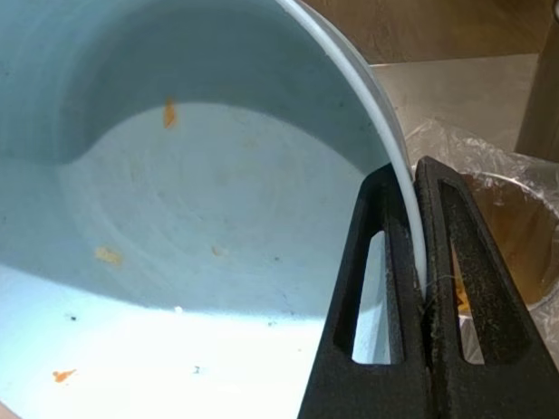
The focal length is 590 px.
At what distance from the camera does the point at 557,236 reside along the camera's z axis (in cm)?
57.8

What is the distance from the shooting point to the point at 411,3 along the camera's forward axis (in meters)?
1.501

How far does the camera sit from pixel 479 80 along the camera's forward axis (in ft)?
4.055

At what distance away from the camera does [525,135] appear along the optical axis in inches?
38.44

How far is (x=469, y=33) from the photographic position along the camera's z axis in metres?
1.378

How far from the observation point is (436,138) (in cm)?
66.1

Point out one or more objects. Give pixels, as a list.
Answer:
- dish (82, 193)

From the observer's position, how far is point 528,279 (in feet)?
2.080
